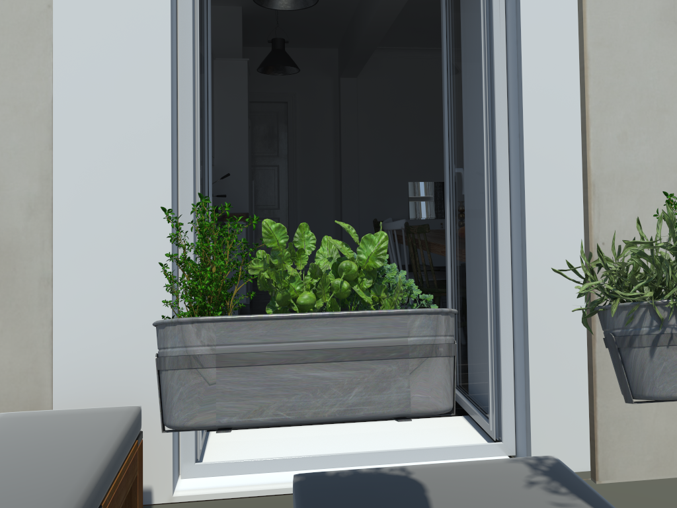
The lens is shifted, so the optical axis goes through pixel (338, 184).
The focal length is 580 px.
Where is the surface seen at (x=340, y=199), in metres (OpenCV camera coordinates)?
(0.02, 0.20, 8.00)

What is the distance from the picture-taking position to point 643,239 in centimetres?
111

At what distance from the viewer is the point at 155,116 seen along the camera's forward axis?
1.90 m

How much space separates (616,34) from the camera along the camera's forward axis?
201cm

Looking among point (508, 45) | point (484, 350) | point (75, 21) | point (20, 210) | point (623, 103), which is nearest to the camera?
point (20, 210)

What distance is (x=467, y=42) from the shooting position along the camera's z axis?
12.6 meters

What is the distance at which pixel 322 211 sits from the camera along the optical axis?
797cm

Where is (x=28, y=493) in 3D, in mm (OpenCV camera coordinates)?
(-623, 621, 1172)

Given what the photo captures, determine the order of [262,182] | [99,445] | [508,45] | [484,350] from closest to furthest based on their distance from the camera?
[99,445] < [508,45] < [262,182] < [484,350]

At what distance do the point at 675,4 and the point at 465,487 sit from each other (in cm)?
178

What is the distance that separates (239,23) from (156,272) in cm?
488

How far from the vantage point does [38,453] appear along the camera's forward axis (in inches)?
53.5

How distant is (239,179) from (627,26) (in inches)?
162

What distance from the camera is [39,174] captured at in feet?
5.77

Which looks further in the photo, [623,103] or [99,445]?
[623,103]

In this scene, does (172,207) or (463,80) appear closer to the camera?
(172,207)

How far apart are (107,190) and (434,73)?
22.6 ft

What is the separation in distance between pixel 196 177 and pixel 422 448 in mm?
1265

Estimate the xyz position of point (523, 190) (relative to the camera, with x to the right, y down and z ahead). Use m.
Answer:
(0.65, 0.02, 2.05)

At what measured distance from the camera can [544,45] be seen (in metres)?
2.08

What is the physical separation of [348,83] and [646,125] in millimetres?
6040

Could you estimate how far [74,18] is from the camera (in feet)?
6.16

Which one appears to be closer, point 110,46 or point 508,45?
point 110,46
